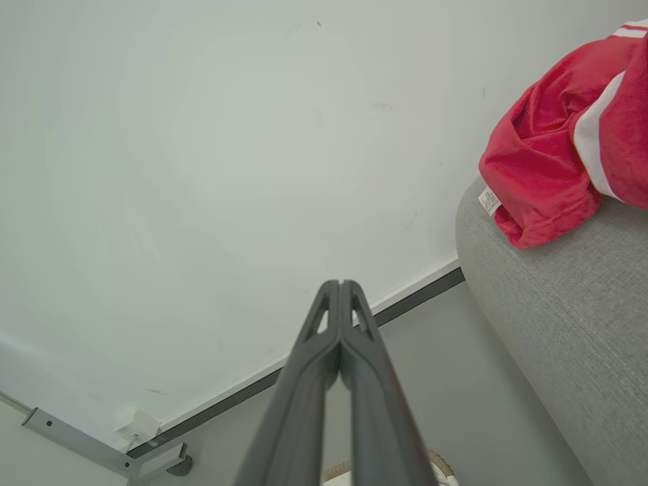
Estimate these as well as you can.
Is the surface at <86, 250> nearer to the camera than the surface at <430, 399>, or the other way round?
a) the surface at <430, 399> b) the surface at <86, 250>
a)
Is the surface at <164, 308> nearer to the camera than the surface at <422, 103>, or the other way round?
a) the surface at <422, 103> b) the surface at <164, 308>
a)
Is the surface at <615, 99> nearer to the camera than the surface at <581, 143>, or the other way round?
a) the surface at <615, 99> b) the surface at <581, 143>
a)
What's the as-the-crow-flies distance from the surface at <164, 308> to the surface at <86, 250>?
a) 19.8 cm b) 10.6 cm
a)
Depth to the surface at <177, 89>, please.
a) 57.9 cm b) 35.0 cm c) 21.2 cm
a)
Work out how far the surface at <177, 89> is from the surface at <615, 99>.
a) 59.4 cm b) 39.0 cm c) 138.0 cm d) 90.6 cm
a)
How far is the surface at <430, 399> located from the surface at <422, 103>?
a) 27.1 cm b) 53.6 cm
b)
